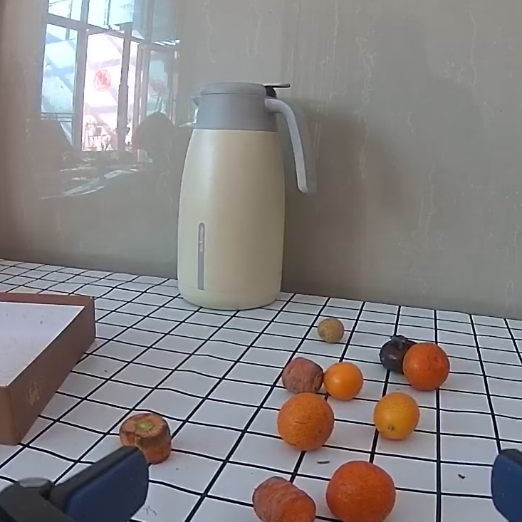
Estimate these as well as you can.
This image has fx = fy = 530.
If a scanner swept across the photo starting from its left edge, which would it reach first, the small orange at 396,414 or the small brown fruit at 147,429? the small brown fruit
Is the list [the small brown fruit at 147,429, the small orange at 396,414] already sorted by image x from largest to smallest, with x growing rightward? no
Would the small brown fruit at 147,429 take up more of the picture if it were relocated to the dark fruit at 392,352's position? no
With +z pointing forward from the camera, does the dark fruit at 392,352 have the greater z coordinate compared with the small brown fruit at 147,429? yes
